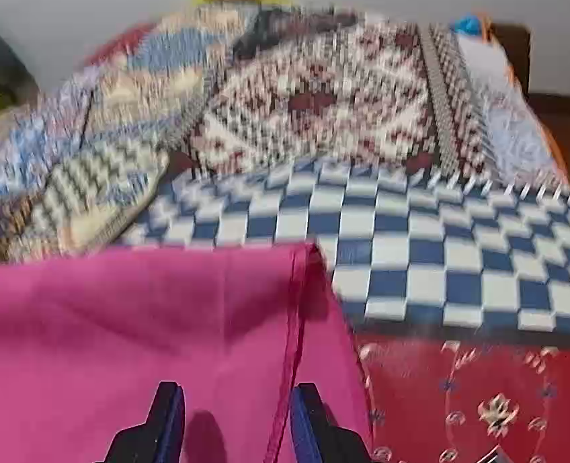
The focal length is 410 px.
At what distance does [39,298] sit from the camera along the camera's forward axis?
0.466 ft

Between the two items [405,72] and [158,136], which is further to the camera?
[158,136]

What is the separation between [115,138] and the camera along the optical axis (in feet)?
1.439

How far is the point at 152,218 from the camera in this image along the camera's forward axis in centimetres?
22.7

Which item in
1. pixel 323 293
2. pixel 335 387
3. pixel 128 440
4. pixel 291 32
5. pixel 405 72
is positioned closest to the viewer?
pixel 128 440

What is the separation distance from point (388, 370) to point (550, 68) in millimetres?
1533

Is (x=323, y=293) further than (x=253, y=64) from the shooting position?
No

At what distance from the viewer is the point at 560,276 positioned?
168 millimetres

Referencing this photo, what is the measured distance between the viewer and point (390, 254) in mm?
189

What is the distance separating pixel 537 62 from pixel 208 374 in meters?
1.557

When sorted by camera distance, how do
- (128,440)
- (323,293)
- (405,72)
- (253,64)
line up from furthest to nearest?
1. (253,64)
2. (405,72)
3. (323,293)
4. (128,440)

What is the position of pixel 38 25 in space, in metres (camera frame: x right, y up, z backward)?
(-0.916, 0.858, -1.284)

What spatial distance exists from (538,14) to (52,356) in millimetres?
1546

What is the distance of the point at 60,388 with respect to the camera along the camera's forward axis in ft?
0.448

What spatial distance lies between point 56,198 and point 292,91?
0.959ft

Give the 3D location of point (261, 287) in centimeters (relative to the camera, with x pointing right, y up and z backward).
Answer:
(-0.8, -1.9, -14.3)

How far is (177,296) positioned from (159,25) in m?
0.587

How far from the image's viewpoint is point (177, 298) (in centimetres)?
14.4

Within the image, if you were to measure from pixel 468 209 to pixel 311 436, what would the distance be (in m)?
0.161

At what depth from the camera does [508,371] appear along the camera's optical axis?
0.146 meters

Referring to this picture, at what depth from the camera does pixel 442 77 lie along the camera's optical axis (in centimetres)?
31.9

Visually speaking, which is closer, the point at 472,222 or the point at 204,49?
the point at 472,222

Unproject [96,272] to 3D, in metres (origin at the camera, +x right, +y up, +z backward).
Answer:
(-0.071, -0.014, -0.145)
